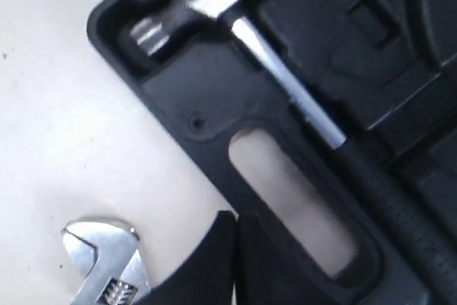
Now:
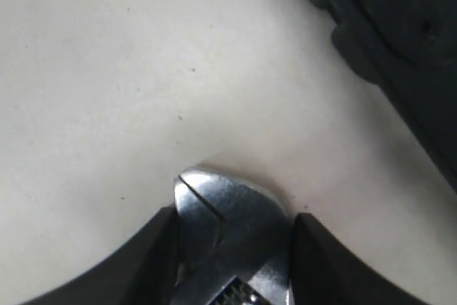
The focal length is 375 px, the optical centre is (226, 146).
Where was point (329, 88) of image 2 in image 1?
[160, 164]
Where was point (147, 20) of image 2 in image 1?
[51, 132]
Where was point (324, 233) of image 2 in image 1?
on the gripper
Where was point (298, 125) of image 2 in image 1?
[145, 185]
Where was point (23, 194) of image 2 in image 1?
out of view
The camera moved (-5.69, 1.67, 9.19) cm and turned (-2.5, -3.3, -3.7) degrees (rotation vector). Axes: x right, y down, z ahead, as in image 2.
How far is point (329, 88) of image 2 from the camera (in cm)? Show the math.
Same point in image 1: (160, 164)
Lens distortion: small
Without the rotation = (160, 164) rotated by (2.5, 3.3, 3.7) degrees = (182, 144)
Disparity in x = 182 - 329 = -147 px
Pixels from centre = 182 - 226 = -44 px
Depth = (focal length * move right - pixels from centre * move ahead) / disparity = (375 * (-5.69) - (-44) * 9.19) / (-147) = (-2133.75 - (-404.36)) / (-147) = -1729.39 / (-147) = 11.8 cm
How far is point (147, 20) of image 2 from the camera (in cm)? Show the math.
Same point in image 1: (51, 132)
Lens distortion: small
Without the rotation = (51, 132) rotated by (2.5, 3.3, 3.7) degrees = (78, 106)
Disparity in y = 106 - 20 = 86 px
Pixels from centre = 106 - 146 = -40 px
Depth = (focal length * move down - pixels from centre * move ahead) / disparity = (375 * 1.67 - (-40) * 9.19) / 86 = (626.25 - (-367.6)) / 86 = 993.85 / 86 = 11.6 cm
